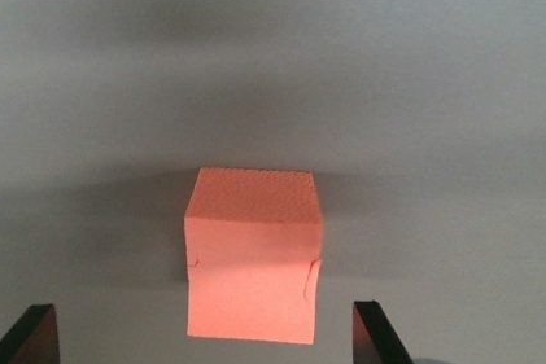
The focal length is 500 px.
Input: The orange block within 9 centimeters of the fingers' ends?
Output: yes
